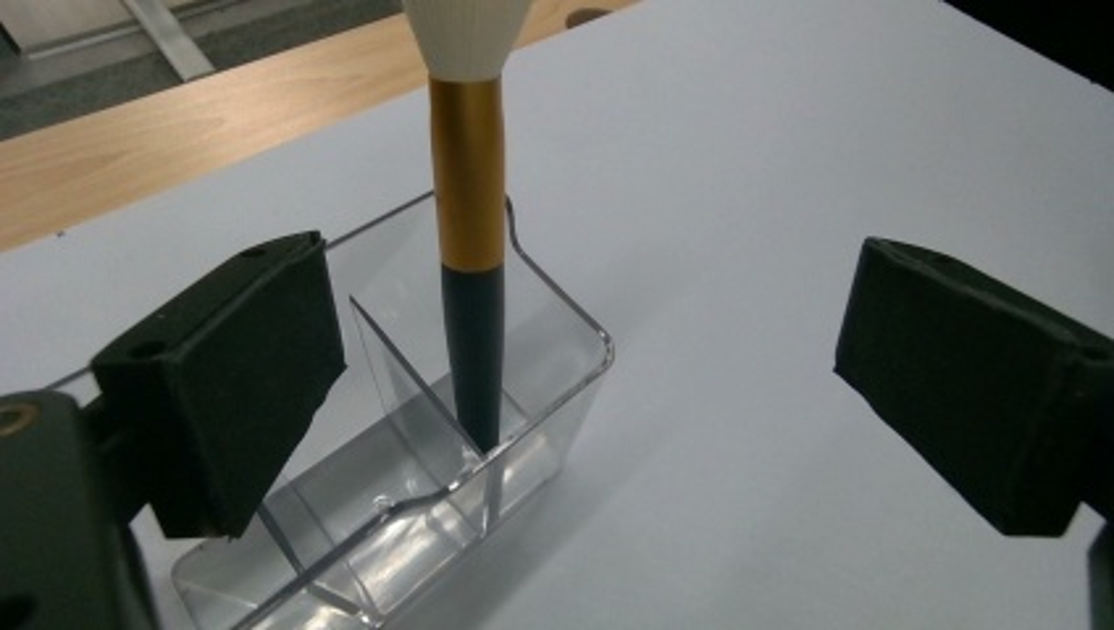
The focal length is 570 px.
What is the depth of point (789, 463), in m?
0.226
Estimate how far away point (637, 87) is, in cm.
35.1
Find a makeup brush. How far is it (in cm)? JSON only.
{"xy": [466, 30], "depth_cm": 11.1}
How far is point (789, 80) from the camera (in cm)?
37.4
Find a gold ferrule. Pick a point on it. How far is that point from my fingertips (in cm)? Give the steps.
Where the fingertips would meet: pixel (582, 290), depth ≈ 10.8 cm
Gold ferrule: pixel (466, 103), depth ≈ 12.1 cm
Forward = object depth - fingertip depth = 12.1 - 10.8 = 1.3 cm
Right of the fingertips ≈ -2.4 cm
Down from the fingertips ≈ -4.0 cm
Total distance = √(forward² + right² + down²) = √(1.3² + (-2.4)² + (-4.0)²) = 4.8 cm
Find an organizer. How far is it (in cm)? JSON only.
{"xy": [361, 502], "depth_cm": 19.6}
